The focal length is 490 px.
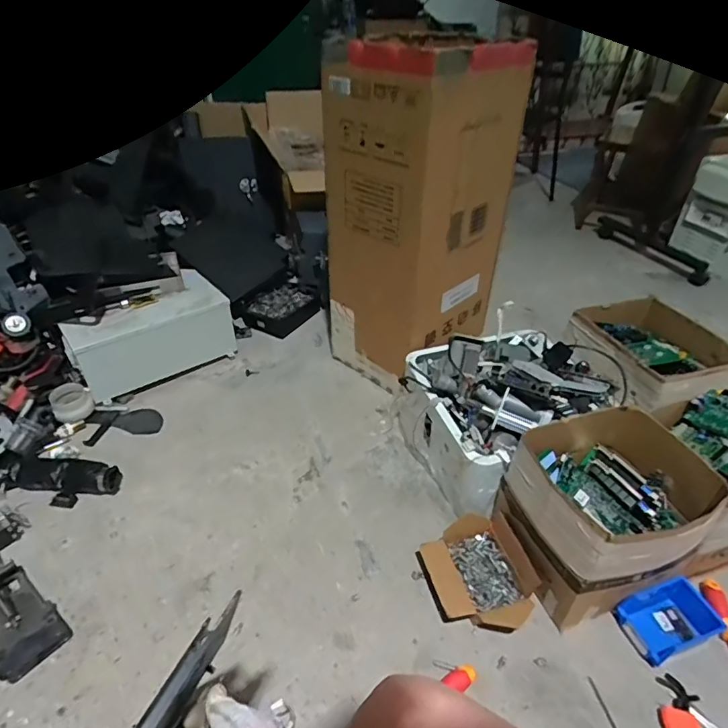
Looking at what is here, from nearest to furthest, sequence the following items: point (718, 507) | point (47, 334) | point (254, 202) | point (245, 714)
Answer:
point (245, 714), point (718, 507), point (47, 334), point (254, 202)

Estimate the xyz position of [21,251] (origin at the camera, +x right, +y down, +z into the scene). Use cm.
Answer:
(-96.9, -31.9, 139.5)

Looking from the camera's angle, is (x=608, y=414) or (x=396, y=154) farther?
(x=396, y=154)

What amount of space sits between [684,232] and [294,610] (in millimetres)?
1748

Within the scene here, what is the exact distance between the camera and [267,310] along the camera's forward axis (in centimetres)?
159.4

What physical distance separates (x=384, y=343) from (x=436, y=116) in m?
0.569

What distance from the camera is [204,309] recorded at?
4.570ft

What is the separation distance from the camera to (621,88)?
2.332m

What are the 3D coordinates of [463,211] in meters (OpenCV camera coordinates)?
(0.221, -0.340, 1.097)

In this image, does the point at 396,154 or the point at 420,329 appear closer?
the point at 396,154

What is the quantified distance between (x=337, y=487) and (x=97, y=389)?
2.310 feet

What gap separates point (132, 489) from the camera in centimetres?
114.4

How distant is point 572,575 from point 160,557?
78.9 centimetres

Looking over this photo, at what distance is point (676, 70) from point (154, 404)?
6.529 ft

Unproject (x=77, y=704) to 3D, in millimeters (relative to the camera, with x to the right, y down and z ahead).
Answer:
(-469, 557, 806)

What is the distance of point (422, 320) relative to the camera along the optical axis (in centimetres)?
122.2

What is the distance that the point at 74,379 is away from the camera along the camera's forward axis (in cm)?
134.6

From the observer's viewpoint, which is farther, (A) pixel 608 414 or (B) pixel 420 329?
(B) pixel 420 329

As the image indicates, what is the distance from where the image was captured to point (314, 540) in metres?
1.053

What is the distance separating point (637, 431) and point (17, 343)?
4.744 ft

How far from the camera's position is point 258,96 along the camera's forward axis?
1953 mm

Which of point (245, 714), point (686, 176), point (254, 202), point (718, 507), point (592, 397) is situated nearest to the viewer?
point (245, 714)

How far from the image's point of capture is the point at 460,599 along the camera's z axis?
91.9 centimetres
